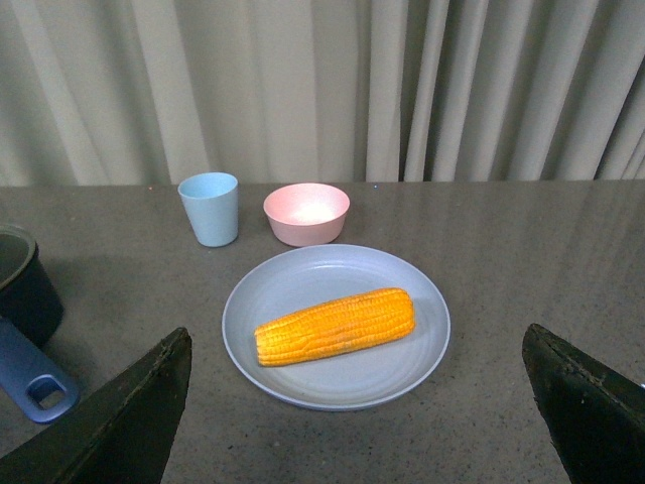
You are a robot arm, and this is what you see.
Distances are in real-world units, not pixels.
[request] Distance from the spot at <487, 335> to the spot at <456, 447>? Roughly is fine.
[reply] About 5 in, straight-line.
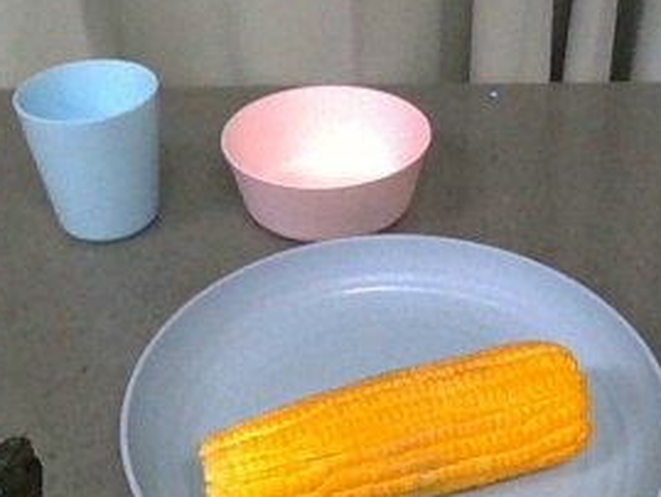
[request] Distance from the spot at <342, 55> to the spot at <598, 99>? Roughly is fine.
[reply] About 7 in, straight-line.
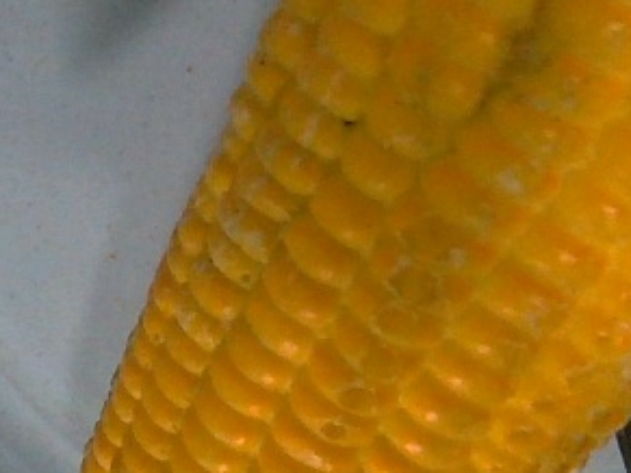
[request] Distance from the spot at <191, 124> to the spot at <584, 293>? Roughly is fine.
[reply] About 3 in, straight-line.
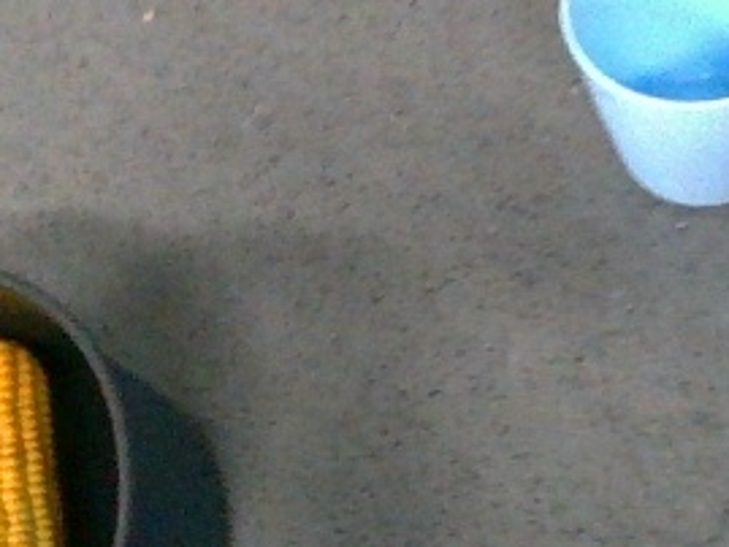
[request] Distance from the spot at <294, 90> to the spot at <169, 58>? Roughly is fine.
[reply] About 3 in, straight-line.
